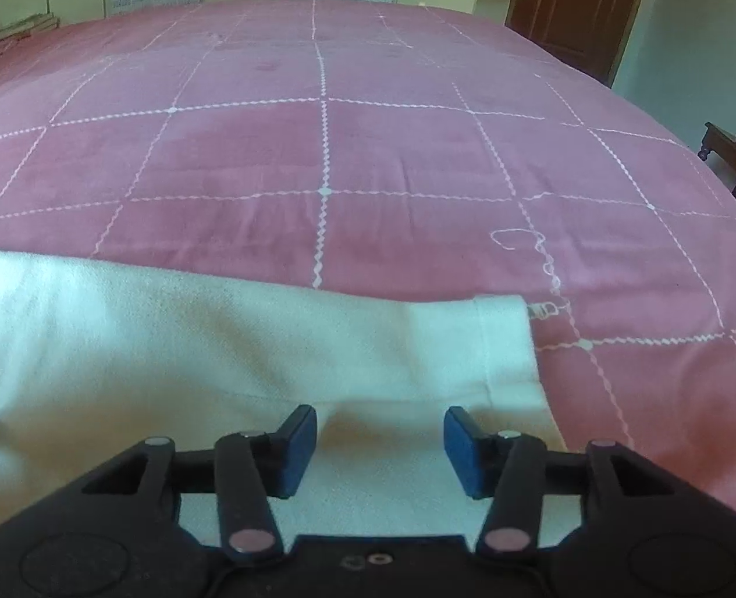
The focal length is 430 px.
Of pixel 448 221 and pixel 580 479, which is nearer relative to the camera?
pixel 580 479

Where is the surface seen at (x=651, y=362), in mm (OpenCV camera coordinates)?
(166, 36, 214)

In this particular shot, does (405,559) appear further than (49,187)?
No

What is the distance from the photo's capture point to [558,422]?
7.27 inches

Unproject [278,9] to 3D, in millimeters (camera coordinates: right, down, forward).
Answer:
(-204, -653, 807)

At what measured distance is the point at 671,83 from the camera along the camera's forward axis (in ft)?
5.901

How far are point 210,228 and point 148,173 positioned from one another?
0.311 ft

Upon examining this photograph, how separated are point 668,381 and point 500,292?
11.7 centimetres

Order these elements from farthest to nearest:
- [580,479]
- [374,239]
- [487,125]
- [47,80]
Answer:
[47,80]
[487,125]
[374,239]
[580,479]

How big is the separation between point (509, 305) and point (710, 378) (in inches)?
6.06

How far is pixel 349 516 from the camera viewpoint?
145 mm

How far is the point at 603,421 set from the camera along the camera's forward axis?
0.608 feet

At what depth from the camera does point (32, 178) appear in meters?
0.288

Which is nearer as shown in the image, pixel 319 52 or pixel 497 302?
pixel 497 302

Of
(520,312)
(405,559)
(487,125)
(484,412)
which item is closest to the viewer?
(405,559)

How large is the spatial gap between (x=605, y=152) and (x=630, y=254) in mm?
168

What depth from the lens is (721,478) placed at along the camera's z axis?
0.158 m

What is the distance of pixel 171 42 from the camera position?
575mm

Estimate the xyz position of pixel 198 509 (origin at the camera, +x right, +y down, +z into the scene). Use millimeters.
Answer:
(-60, 73, 131)

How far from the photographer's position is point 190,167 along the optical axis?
302 mm

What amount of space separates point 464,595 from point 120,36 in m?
0.991

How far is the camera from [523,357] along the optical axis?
18.7cm

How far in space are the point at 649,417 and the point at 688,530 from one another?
17.2cm
